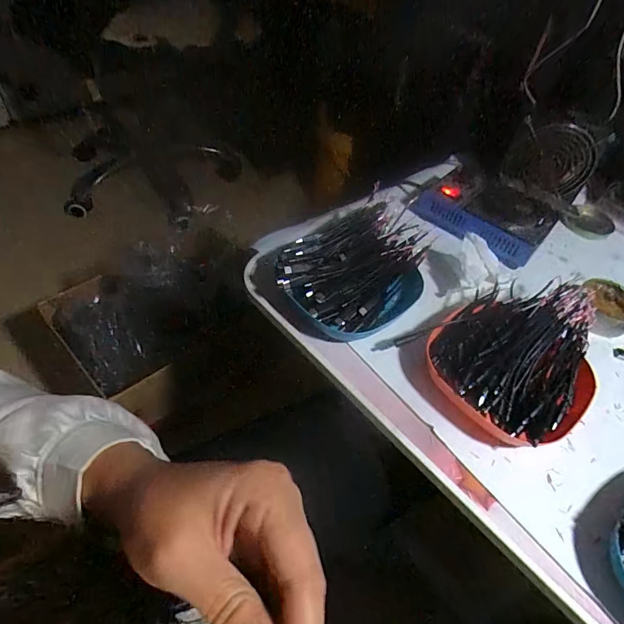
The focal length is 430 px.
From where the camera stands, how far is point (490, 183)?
21.21 inches

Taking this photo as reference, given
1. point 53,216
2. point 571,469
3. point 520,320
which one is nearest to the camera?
point 571,469

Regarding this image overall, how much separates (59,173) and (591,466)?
1.311 m

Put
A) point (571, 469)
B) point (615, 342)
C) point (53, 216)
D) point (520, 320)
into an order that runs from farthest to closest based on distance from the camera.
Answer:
point (53, 216) > point (615, 342) > point (520, 320) > point (571, 469)

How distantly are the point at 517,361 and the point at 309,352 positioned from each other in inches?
7.40

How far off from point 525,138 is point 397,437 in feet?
1.395

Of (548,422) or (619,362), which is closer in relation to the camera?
(548,422)

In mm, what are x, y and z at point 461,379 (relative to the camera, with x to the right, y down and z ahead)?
(130, 58, 373)

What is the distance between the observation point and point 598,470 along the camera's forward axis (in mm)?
367

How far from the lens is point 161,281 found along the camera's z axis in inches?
29.01

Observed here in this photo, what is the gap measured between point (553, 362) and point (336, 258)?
0.224 m

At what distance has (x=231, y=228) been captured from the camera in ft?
2.847

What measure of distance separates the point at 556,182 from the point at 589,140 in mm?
60

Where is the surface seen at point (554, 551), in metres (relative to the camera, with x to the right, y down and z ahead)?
(0.182, 0.179, 0.322)

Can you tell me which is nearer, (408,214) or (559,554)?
(559,554)

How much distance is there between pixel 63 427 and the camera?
0.856ft

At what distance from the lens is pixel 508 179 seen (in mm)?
533

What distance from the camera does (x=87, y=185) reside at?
118.8 centimetres

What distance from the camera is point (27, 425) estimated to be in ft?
0.860

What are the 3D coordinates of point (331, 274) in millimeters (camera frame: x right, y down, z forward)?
(19, -38, 434)

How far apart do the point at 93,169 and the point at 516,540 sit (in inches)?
50.23

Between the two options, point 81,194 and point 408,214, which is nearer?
point 408,214

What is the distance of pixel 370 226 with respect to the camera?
475mm
